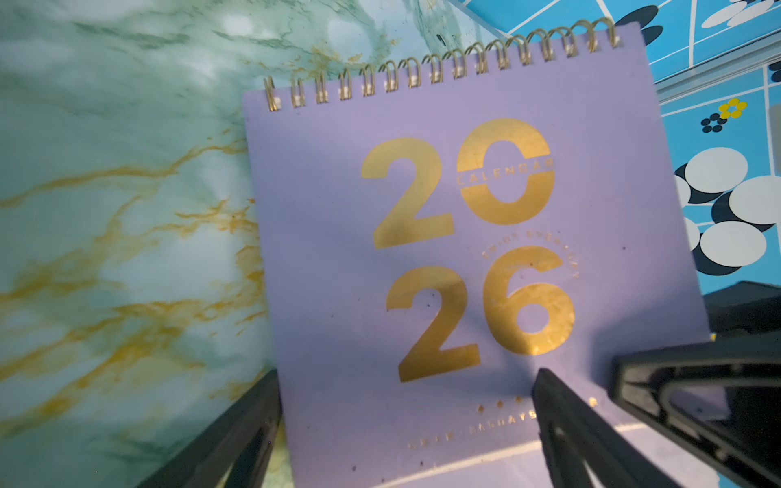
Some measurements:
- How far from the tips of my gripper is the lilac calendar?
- 2.0 inches
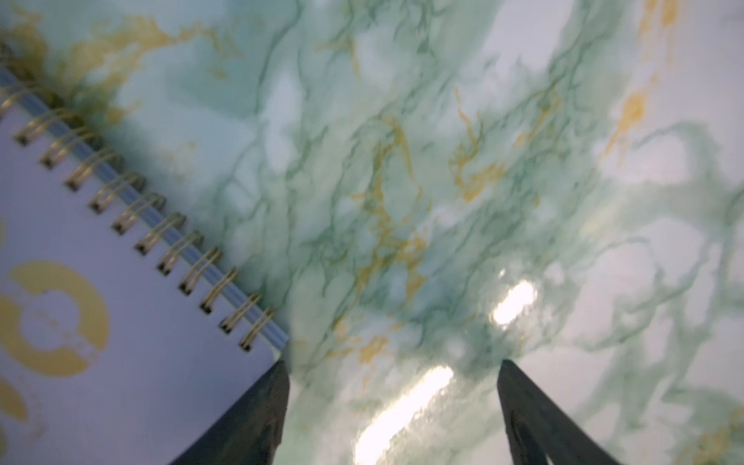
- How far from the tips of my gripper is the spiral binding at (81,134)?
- 5.1 inches
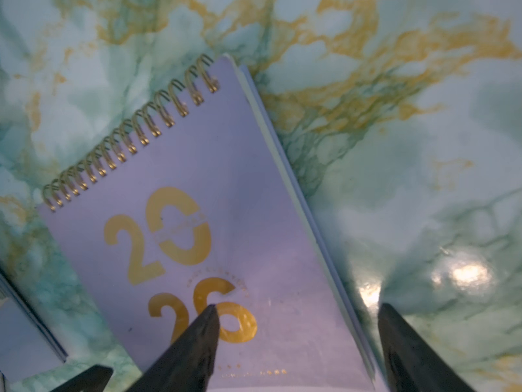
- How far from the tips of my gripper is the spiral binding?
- 5.6 inches
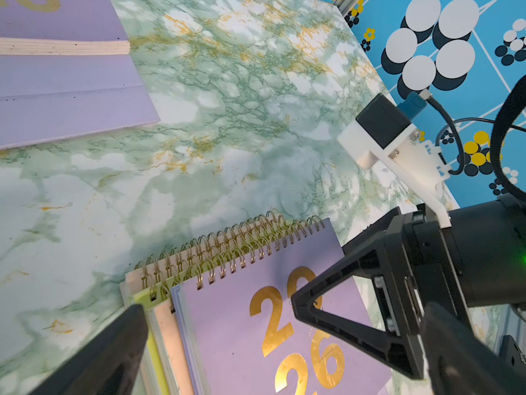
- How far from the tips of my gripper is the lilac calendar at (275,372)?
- 4.7 inches
